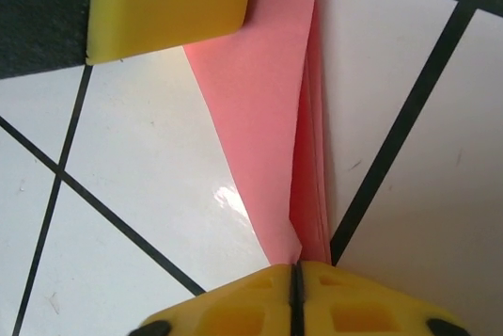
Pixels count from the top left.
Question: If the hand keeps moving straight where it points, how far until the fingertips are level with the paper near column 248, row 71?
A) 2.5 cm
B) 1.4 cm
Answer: A

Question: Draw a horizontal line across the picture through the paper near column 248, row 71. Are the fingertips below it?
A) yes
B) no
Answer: A

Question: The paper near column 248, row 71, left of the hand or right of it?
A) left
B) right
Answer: A

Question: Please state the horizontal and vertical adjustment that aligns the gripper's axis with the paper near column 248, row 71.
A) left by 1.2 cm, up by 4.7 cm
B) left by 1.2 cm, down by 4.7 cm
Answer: A

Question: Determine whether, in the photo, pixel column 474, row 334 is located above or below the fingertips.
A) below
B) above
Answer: A

